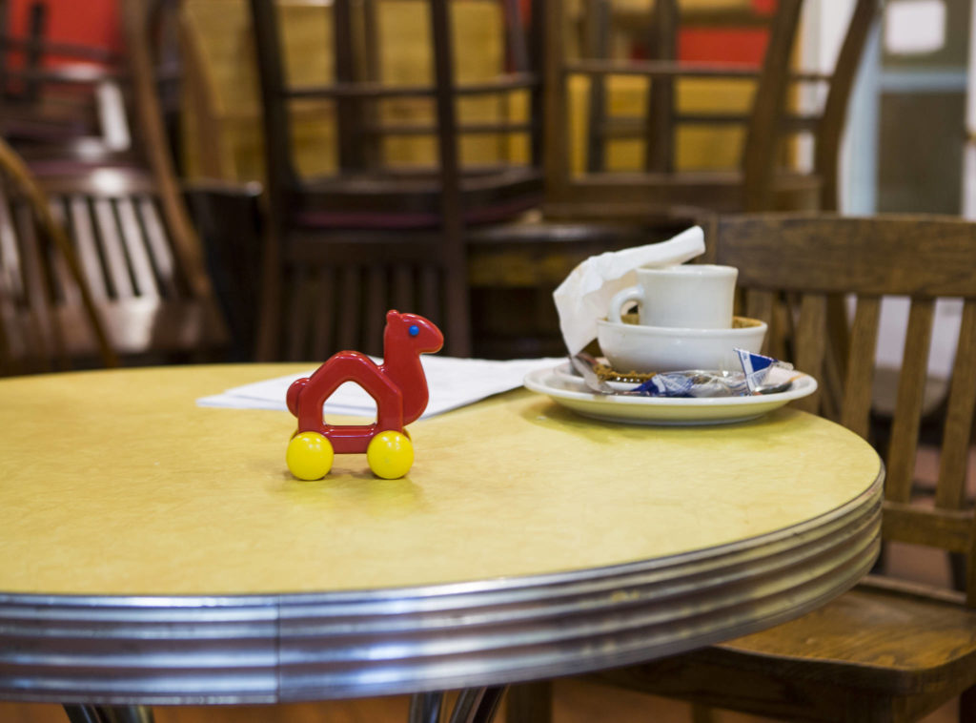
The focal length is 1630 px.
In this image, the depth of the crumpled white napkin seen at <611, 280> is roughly 1.37 metres.
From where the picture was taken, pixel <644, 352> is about 1.32 metres away.
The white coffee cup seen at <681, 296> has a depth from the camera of 1.32 metres.
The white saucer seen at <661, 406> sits 1.25 metres from the camera.
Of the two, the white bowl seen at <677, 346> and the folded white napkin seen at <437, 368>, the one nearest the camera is the white bowl.
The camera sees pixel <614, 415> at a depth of 1.30 metres.
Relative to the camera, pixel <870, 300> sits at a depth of 1.69 metres.
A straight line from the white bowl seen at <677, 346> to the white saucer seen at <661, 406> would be 0.07 metres long.
